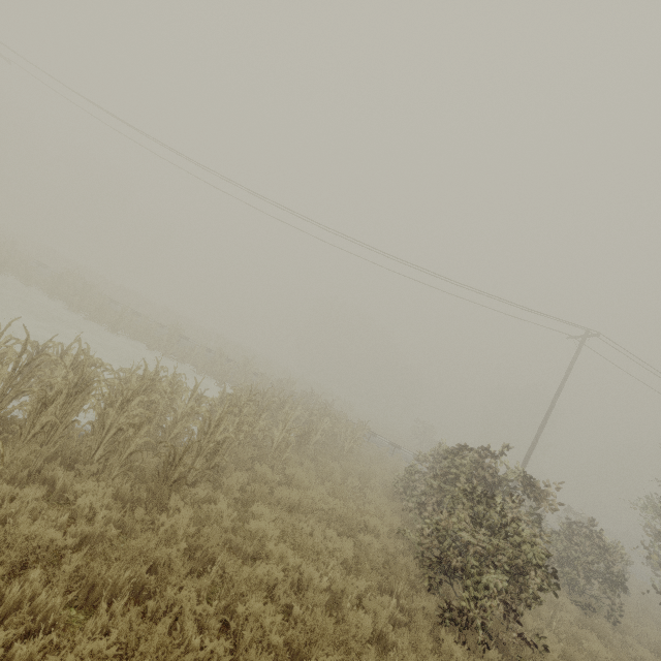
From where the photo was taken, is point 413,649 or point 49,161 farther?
point 49,161

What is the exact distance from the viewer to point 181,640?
352cm

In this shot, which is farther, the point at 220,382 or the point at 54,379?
the point at 220,382

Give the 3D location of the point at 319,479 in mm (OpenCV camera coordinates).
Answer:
(-356, 4904, 10859)

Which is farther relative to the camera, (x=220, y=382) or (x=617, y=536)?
(x=617, y=536)

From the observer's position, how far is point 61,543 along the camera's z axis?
12.9 ft

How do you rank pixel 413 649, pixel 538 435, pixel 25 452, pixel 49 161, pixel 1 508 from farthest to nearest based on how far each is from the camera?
1. pixel 49 161
2. pixel 538 435
3. pixel 413 649
4. pixel 25 452
5. pixel 1 508

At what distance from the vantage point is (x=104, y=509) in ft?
16.0

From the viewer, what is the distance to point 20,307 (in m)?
17.0

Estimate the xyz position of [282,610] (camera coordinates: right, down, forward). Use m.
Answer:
(-0.73, 4.25, 5.01)

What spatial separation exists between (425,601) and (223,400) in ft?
24.8

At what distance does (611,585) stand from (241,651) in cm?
1320

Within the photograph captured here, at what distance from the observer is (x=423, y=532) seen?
788 centimetres

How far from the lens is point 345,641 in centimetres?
460

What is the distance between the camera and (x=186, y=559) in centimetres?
471

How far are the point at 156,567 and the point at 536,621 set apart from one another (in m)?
9.08

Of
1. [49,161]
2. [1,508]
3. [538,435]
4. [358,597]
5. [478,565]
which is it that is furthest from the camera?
[49,161]

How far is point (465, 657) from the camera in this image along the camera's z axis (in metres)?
5.39

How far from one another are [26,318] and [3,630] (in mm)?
17376

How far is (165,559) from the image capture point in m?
4.34

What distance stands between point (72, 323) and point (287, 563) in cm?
2008
